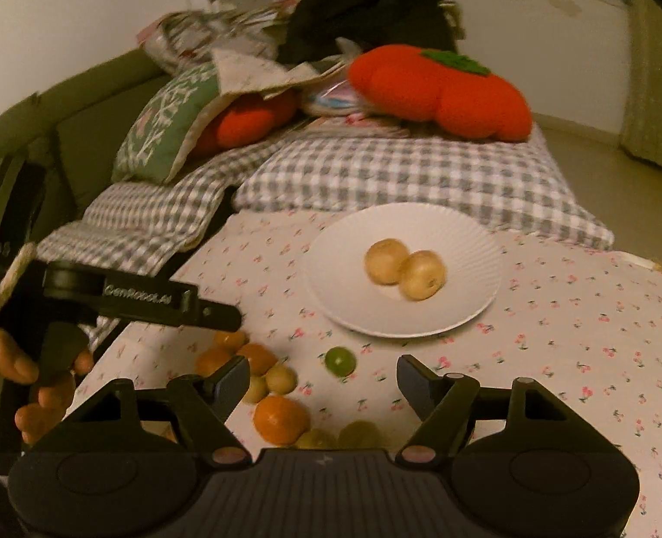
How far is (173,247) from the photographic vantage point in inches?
17.33

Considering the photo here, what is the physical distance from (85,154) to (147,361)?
0.73 metres

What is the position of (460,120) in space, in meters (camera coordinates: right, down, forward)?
(0.204, -0.236, 0.442)

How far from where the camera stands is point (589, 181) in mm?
1182

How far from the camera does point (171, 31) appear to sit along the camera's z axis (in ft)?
2.46

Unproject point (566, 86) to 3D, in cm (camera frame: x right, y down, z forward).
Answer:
(153.1, -121.0, 141.6)

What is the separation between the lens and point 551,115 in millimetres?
1610

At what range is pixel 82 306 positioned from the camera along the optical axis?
4.82 inches

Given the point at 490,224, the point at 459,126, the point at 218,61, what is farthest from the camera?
the point at 218,61

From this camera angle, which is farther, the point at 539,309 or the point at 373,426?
the point at 539,309

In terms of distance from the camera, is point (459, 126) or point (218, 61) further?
point (218, 61)

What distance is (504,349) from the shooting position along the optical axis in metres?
0.27

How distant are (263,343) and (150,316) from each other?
7.65 inches

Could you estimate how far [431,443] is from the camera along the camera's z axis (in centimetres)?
5.9

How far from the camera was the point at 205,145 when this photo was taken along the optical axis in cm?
61.7

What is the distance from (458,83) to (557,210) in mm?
256

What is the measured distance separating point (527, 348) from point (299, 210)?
379 millimetres

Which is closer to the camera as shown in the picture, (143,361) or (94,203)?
(143,361)

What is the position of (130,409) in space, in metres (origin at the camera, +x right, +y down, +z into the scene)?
(-0.050, 0.034, 0.063)

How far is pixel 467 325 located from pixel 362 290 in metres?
0.12

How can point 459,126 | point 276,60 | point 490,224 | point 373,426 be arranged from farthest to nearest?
1. point 276,60
2. point 459,126
3. point 490,224
4. point 373,426

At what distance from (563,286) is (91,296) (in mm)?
427

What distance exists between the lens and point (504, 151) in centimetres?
44.0
